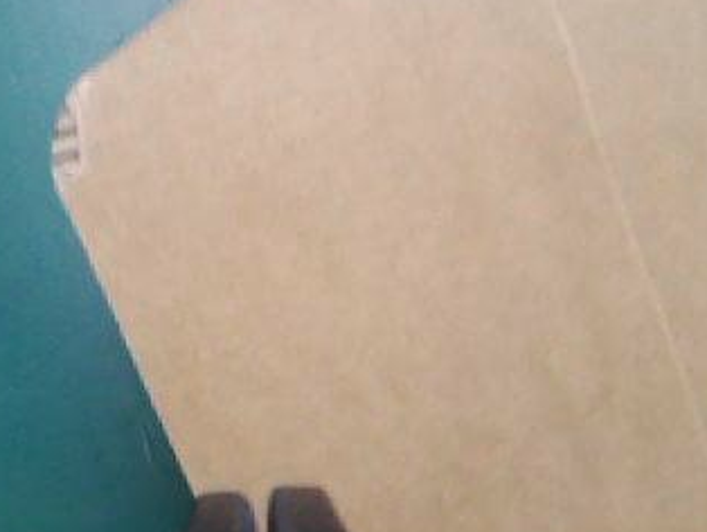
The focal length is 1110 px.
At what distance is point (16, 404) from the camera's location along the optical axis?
26.1cm

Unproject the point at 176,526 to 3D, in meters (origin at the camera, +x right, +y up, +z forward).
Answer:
(-0.042, -0.062, 0.260)

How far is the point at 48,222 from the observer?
270mm

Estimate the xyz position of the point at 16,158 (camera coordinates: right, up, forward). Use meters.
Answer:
(-0.084, 0.027, 0.272)

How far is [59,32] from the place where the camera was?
279 mm

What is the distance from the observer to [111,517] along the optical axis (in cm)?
25.8

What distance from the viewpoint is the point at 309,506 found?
0.359 ft

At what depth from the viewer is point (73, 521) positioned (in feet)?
0.842

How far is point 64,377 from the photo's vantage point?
26.3 centimetres

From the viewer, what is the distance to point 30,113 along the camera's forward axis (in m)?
0.275

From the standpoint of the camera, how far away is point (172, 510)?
0.260 m

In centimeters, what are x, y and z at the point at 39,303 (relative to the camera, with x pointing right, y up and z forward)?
(-7.6, -0.9, 26.6)
